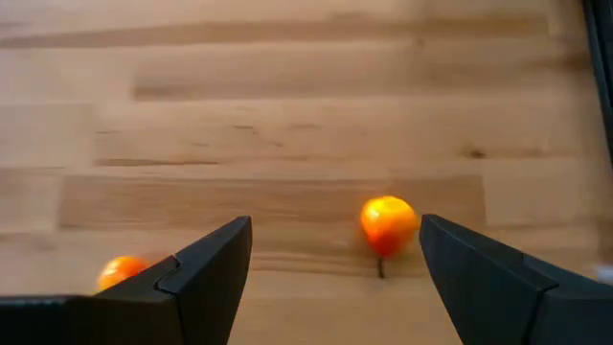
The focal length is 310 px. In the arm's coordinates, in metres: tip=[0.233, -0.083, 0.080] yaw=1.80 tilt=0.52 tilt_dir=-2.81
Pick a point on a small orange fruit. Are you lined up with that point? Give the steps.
Small orange fruit: at (124, 266)
Going straight down, the gripper lands at: (337, 222)
Gap right in the image ≈ -0.125 m
Gap up in the image ≈ -0.026 m
Image right, in the arm's axes = (cos(yaw), sin(yaw)) = (cos(1.80), sin(1.80)) = (-0.227, 0.974)
Image up, in the arm's axes = (-sin(yaw), cos(yaw)) = (-0.974, -0.227)
Move = gap right × image right + gap up × image up = -0.125 × (-0.227, 0.974) + (-0.026) × (-0.974, -0.227) = (0.054, -0.116) m
Goal = tip + move = (0.233, -0.083) + (0.054, -0.116) = (0.287, -0.199) m
Length of the move = √(0.054² + (-0.116)²) = 0.128 m
Lined up (within 0.02 m)? 0.128 ≥ 0.02, so no
